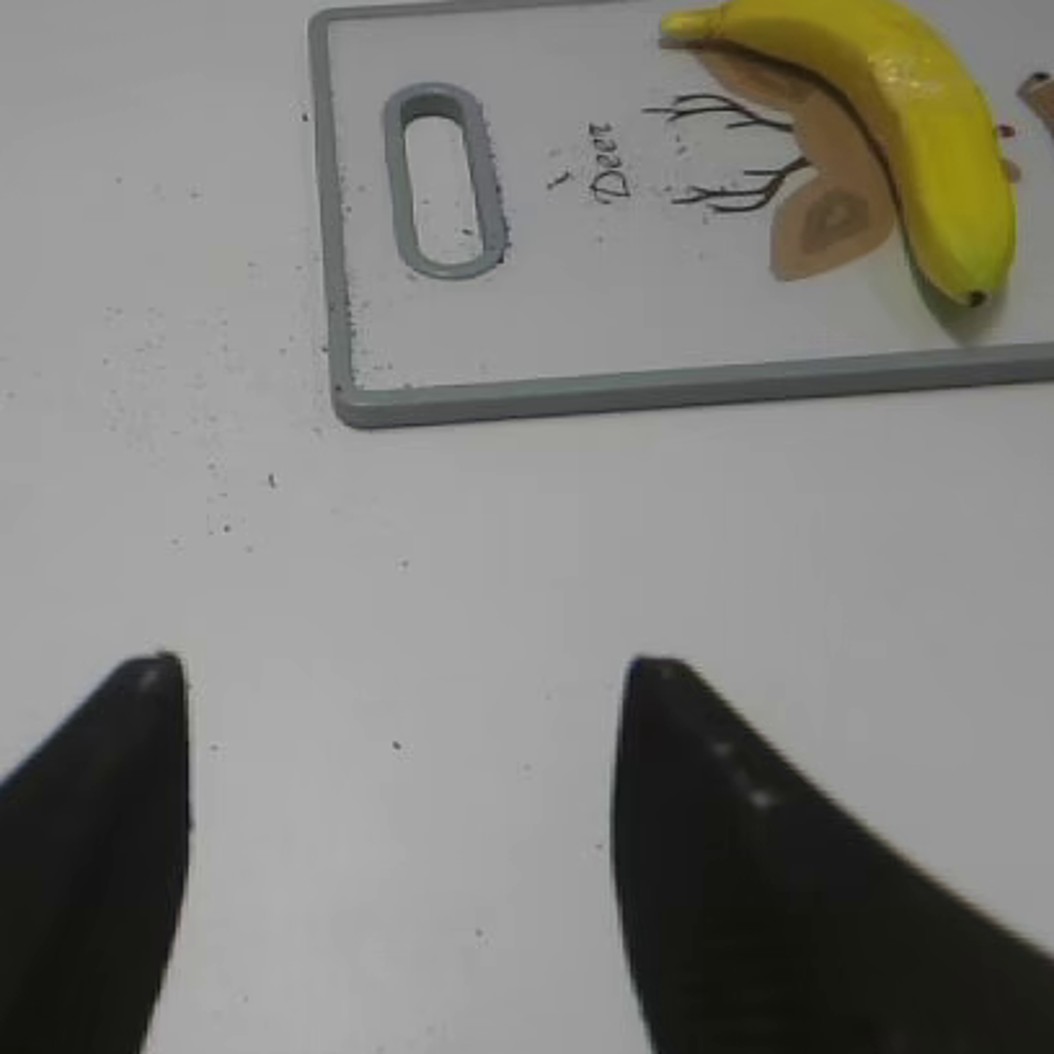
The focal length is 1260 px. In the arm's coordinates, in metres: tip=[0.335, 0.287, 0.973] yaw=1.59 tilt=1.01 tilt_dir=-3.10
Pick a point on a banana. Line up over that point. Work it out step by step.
Banana: pixel (908, 89)
Spot straight below the gripper: below the image
Offset right in the image ~ 0.174 m
Offset up in the image ~ 0.318 m
Image right, in the arm's axes = (cos(yaw), sin(yaw)) = (cos(1.59), sin(1.59)) = (-0.019, 1.000)
Image up, in the arm's axes = (-sin(yaw), cos(yaw)) = (-1.000, -0.019)
Move = offset right * image right + offset up * image up = 0.174 * (-0.019, 1.000) + 0.318 * (-1.000, -0.019) = (-0.321, 0.168) m
Goal = tip + move = (0.335, 0.287) + (-0.321, 0.168) = (0.014, 0.455) m
Distance to move = sqrt((-0.321)**2 + 0.168**2) = 0.362 m
Lined up before moving (within 0.02 m)? 0.362 >= 0.02, so no
